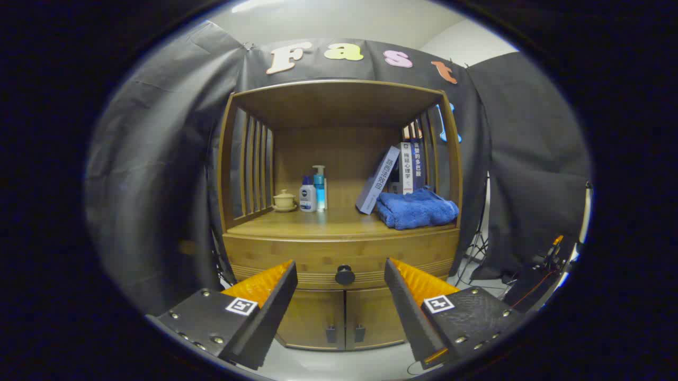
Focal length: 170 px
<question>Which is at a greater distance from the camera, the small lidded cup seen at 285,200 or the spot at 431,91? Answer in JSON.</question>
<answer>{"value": "small lidded cup seen at 285,200"}</answer>
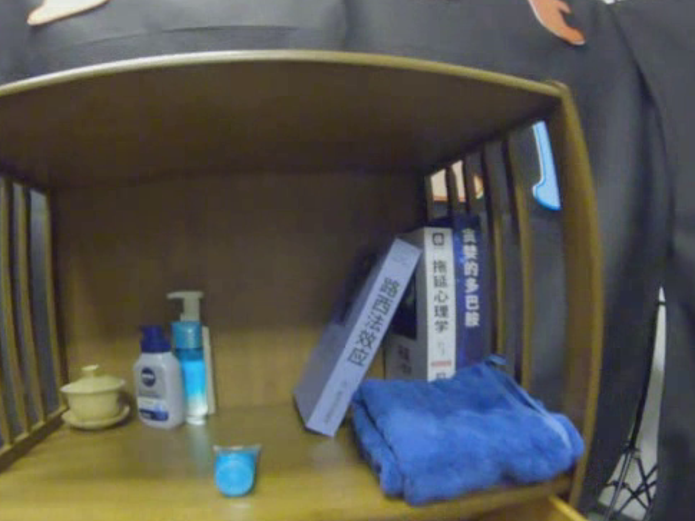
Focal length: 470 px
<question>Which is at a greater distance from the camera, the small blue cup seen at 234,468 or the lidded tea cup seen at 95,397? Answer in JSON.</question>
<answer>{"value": "lidded tea cup"}</answer>
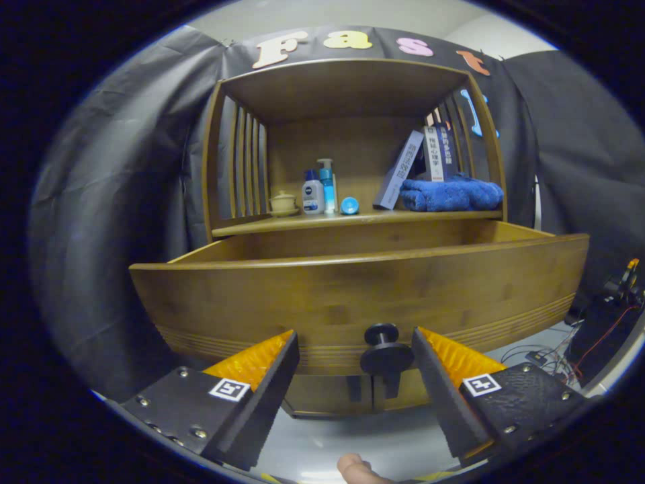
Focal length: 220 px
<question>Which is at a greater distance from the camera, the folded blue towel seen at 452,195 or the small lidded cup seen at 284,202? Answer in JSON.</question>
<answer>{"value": "small lidded cup"}</answer>
